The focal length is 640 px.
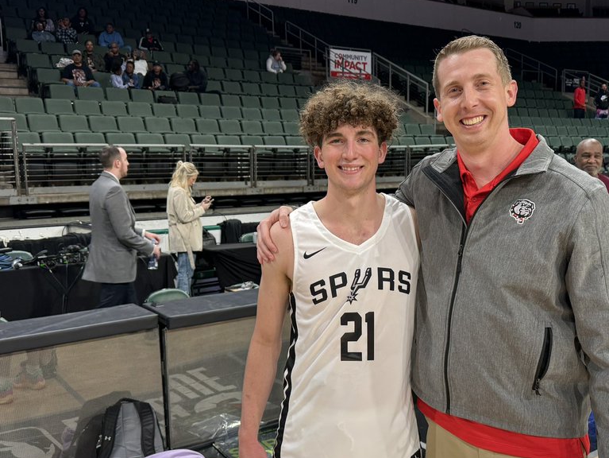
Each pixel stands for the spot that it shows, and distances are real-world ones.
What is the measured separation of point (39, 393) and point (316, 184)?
8.53 metres

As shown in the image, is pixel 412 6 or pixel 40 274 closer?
pixel 40 274

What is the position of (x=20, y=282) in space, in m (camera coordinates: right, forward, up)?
(-2.44, 5.66, -0.47)

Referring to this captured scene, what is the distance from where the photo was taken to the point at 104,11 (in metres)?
15.1

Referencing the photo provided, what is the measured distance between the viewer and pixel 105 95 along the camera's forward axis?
11085 millimetres

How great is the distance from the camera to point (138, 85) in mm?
12031

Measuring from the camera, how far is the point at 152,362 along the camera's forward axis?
321 centimetres

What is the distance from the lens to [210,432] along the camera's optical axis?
340 cm

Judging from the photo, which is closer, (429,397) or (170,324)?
(429,397)

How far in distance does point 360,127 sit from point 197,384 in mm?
2107

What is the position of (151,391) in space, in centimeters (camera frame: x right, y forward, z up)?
(-76, 321, -81)

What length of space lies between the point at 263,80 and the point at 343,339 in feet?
44.6

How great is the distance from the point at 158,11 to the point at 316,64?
166 inches

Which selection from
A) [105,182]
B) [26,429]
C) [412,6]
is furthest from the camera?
[412,6]

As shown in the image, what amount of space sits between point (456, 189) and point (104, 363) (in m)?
2.11

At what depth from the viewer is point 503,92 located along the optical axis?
1537 mm

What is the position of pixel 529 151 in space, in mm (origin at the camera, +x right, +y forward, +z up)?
(544, 1542, 187)

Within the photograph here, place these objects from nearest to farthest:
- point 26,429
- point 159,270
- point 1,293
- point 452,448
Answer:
1. point 452,448
2. point 26,429
3. point 1,293
4. point 159,270

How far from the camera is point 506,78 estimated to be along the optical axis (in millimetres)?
1561

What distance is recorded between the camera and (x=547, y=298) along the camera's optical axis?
142cm

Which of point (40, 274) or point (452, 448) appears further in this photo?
point (40, 274)

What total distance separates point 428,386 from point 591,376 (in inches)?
15.1

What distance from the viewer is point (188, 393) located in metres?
3.30
